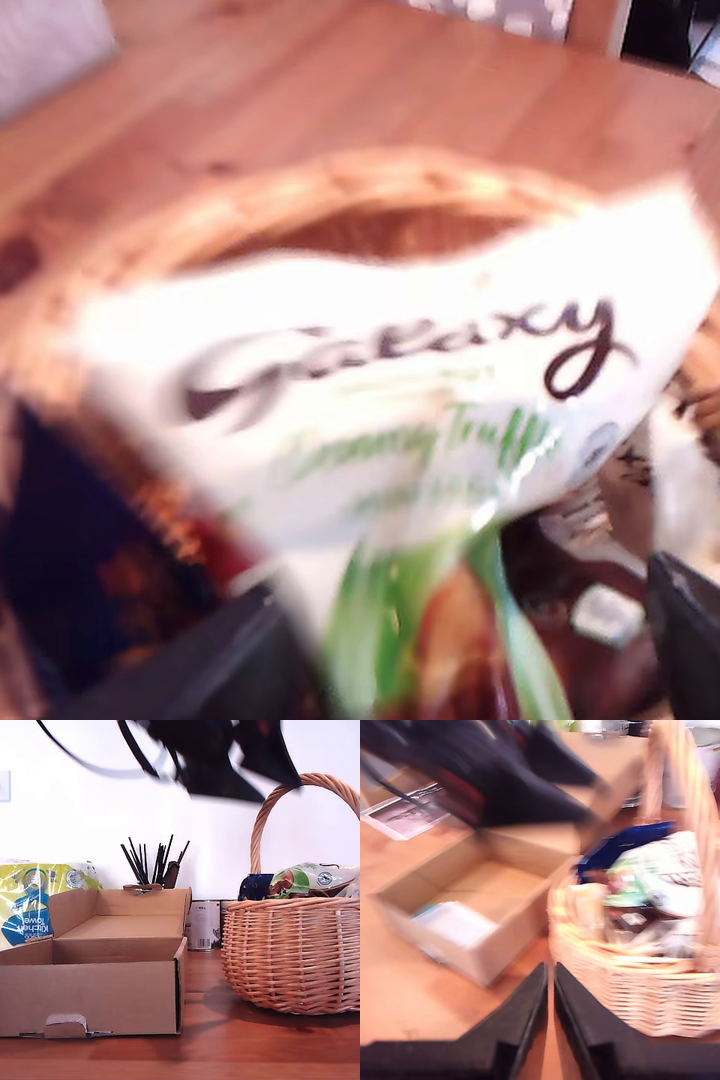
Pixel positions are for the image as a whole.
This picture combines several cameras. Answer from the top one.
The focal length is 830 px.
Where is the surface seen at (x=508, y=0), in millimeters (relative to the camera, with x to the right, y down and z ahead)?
(97, -231, 547)

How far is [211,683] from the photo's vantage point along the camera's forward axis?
9.5 centimetres

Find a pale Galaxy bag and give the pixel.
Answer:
(399, 445)

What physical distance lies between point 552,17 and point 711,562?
0.426 metres

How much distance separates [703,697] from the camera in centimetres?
10.2

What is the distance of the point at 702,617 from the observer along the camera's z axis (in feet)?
0.333

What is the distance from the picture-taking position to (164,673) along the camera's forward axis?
0.316ft

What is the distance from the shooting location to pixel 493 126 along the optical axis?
0.538 m

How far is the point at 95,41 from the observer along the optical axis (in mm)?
542

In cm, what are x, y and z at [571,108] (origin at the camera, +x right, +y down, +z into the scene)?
(13.8, -16.4, 54.3)

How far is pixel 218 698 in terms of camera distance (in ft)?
0.318

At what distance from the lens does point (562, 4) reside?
0.527m
